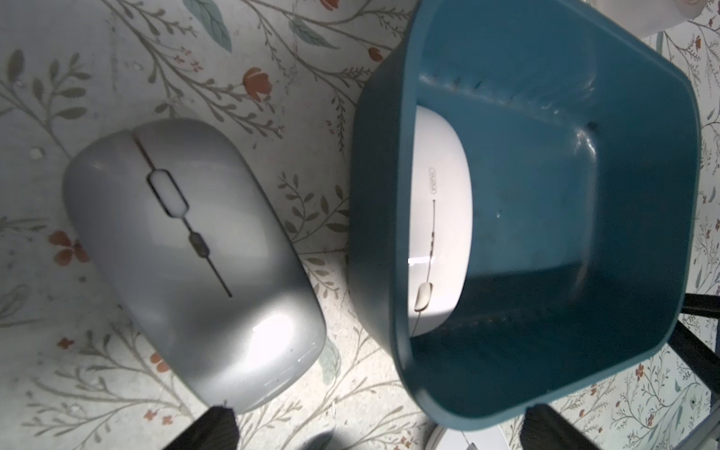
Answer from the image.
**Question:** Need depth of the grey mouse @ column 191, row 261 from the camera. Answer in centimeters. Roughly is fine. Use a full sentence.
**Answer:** The z-distance from the camera to the grey mouse @ column 191, row 261 is 11 centimeters.

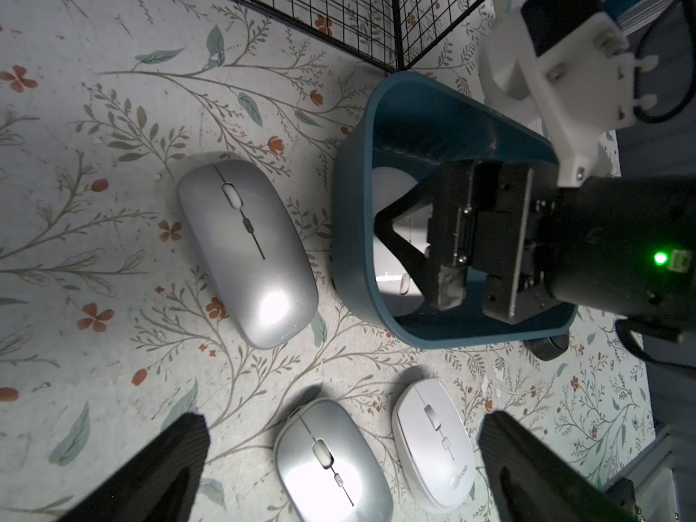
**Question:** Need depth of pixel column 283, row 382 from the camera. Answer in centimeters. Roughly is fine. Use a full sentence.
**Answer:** The z-distance from the camera to pixel column 283, row 382 is 19 centimeters.

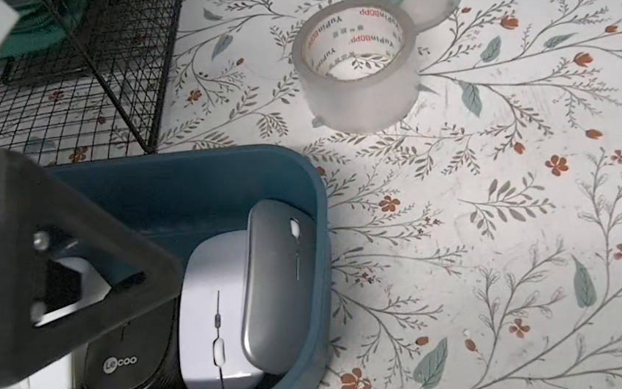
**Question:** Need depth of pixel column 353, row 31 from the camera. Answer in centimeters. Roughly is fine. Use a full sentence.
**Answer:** The z-distance from the camera to pixel column 353, row 31 is 44 centimeters.

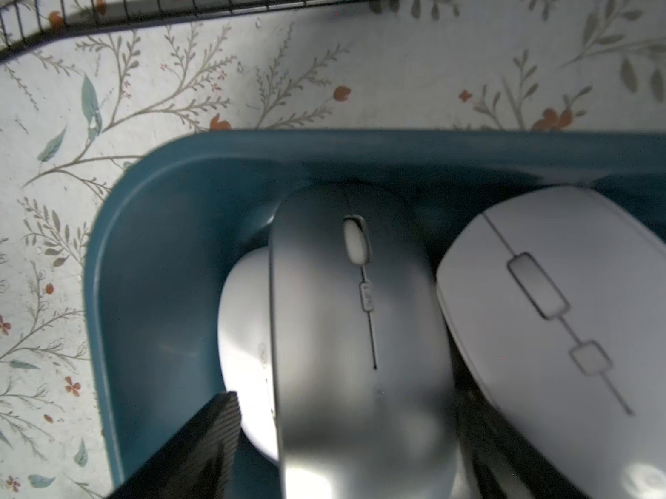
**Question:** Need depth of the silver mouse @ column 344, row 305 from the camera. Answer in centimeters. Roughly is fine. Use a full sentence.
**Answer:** The z-distance from the camera to the silver mouse @ column 344, row 305 is 9 centimeters.

